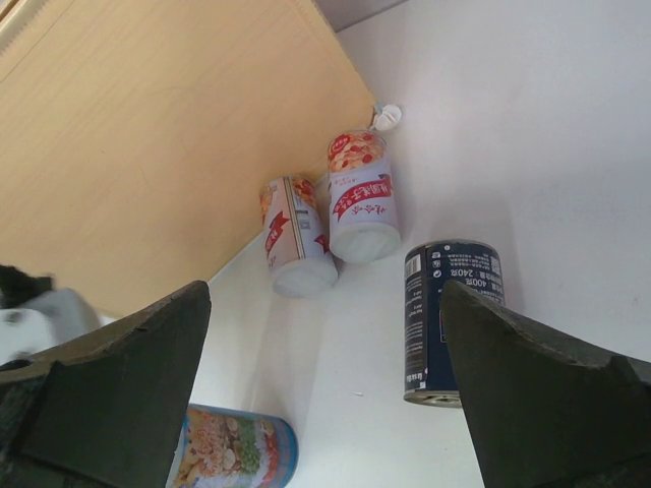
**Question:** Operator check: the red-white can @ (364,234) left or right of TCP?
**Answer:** Should be right.

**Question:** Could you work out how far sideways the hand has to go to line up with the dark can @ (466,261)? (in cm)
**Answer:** Estimate: 9.9 cm to the right.

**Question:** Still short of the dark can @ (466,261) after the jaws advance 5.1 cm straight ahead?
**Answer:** Yes

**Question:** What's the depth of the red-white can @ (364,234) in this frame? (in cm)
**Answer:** The camera is 35.6 cm from the red-white can @ (364,234).

